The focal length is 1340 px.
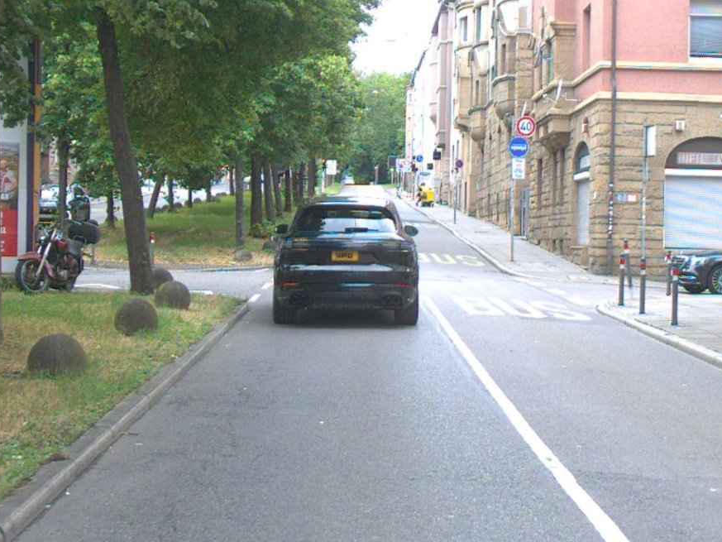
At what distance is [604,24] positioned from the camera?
36.5m

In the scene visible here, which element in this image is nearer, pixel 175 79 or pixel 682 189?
pixel 175 79

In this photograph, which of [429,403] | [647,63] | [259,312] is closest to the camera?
[429,403]

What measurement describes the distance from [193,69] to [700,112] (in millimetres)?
19290

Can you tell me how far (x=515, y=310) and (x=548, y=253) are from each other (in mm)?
22095

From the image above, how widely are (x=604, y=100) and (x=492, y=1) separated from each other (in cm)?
3162

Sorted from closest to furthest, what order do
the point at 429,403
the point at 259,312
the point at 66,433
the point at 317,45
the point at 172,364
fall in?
the point at 66,433 → the point at 429,403 → the point at 172,364 → the point at 259,312 → the point at 317,45

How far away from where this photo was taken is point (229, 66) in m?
21.1

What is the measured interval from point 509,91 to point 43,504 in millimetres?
50451

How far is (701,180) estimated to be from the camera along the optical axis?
3661 cm

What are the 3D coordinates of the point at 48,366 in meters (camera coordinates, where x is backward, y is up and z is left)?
(-11.00, -0.74, 2.55)

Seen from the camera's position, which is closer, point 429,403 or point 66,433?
point 66,433

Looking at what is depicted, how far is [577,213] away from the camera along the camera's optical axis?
4076 cm

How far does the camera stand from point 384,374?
12.7 meters

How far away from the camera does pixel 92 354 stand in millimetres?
11988

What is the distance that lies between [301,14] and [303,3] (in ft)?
0.91

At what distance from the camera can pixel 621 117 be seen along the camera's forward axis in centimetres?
3639

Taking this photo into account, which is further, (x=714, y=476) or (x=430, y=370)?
(x=430, y=370)

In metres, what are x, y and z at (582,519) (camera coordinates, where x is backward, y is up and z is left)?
(-6.82, -1.20, -1.13)

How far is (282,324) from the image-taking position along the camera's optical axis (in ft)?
58.7

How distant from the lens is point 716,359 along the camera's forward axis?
50.8ft

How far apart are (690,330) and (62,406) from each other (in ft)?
35.8

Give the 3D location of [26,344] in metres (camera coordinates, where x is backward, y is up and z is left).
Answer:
(-12.82, -0.67, 3.19)
